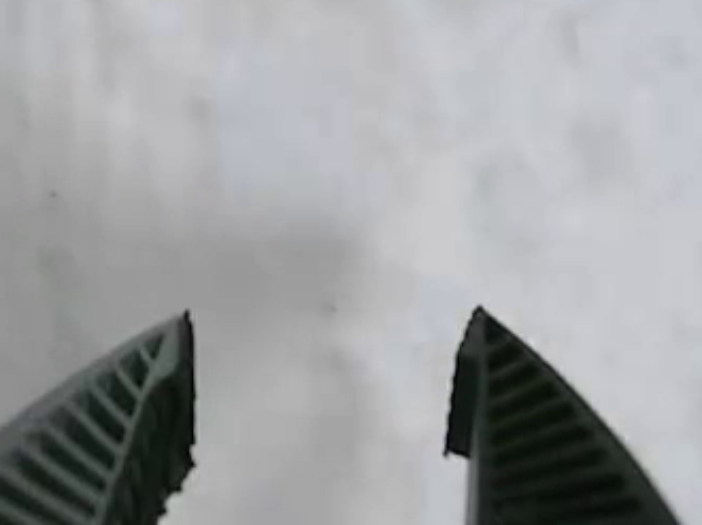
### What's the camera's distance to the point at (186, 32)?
around 13.2 cm

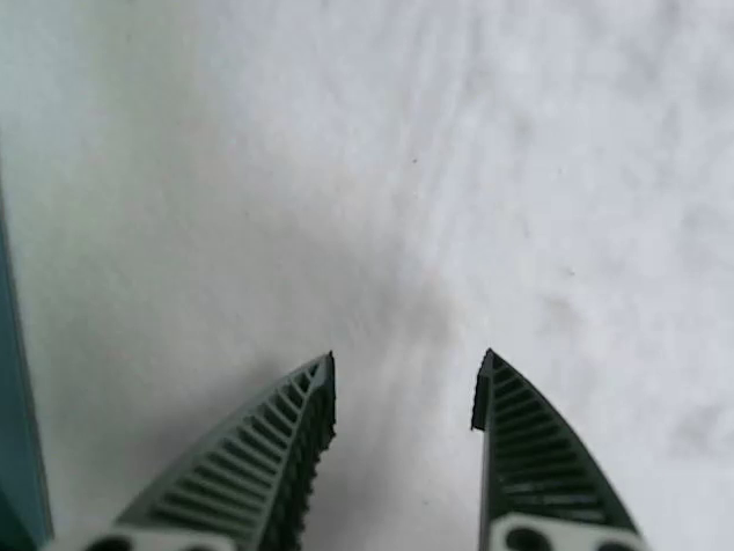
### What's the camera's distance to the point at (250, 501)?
around 8.6 cm

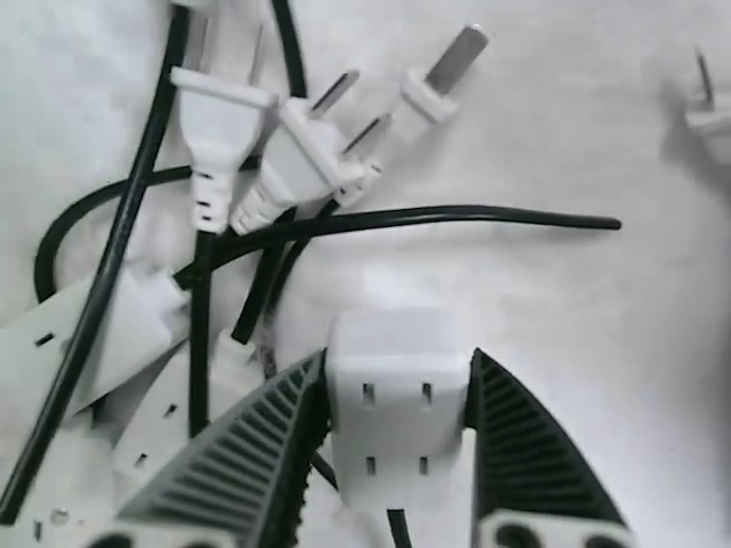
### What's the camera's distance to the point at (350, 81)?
around 11.7 cm

